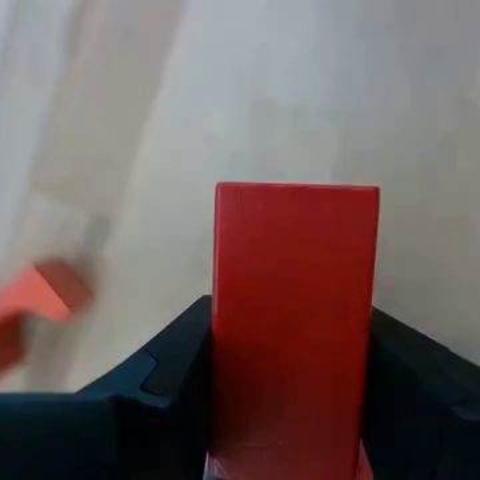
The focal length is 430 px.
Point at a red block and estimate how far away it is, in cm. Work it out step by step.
Location: (296, 231)
Edges: (212, 330), (367, 334)
Size in the image = sqrt((367 - 212)^2 + (334 - 330)^2) = 155 px
Actual size ≈ 2.9 cm
Depth = focal length * actual size / size in the image = 430 * 2.9 / 155 = 8.0 cm
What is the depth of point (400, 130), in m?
0.206
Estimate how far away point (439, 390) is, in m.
0.062
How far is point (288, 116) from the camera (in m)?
0.209
